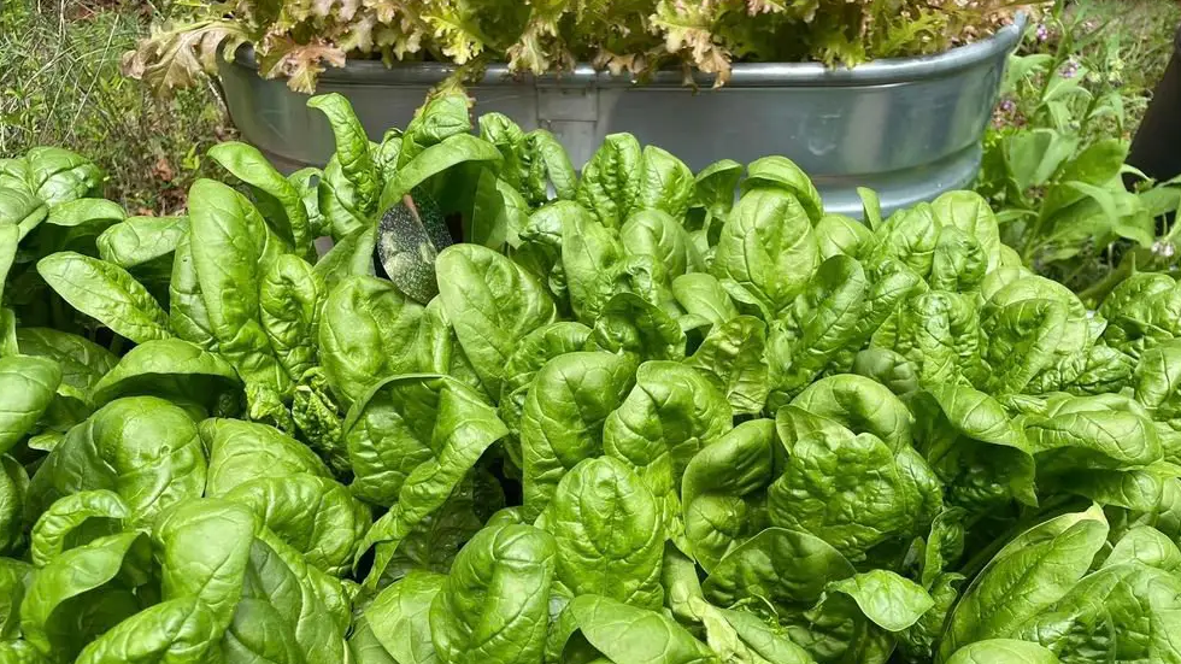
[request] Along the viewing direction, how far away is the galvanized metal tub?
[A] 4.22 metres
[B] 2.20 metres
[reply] [B]
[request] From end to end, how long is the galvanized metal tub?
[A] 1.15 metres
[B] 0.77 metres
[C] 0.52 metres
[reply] [A]
